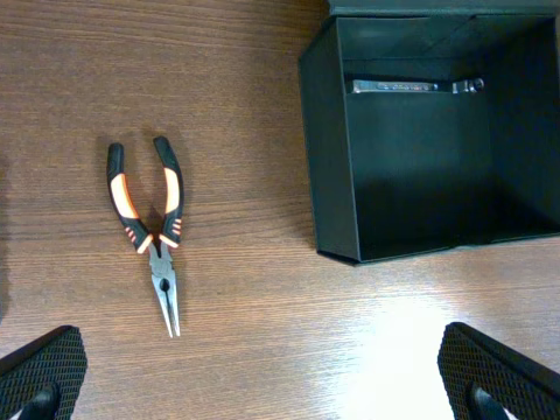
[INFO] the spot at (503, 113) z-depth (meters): 0.375
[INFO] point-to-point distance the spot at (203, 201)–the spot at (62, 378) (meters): 0.248
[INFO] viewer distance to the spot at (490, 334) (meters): 0.397
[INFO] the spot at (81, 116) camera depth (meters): 0.303
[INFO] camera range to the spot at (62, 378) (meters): 0.083
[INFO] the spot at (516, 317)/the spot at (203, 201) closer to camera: spot at (203, 201)
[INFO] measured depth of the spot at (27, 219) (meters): 0.292
